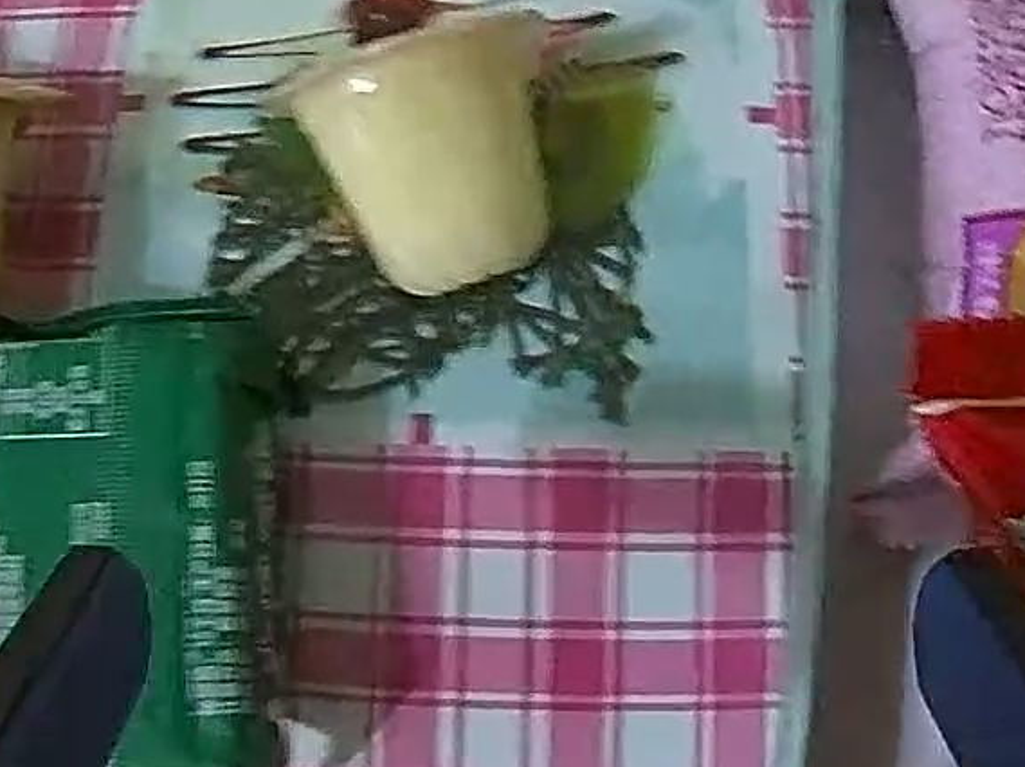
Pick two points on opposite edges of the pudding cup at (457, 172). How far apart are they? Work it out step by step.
Real size ~ 4.0 cm
Edge pixels: (404, 33), (497, 277)
Size in pixels = sqrt((497 - 404)**2 + (277 - 33)**2) = 261 px
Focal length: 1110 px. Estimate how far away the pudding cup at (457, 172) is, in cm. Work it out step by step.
Depth = focal length * real size / size in pixels = 1110 * 4.0 / 261 = 17.0 cm
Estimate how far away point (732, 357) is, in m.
0.181
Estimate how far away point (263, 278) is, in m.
0.186
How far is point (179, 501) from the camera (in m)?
0.149
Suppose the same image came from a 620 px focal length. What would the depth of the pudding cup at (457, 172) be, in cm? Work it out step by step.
Depth = focal length * real size / size in pixels = 620 * 4.0 / 261 = 9.5 cm
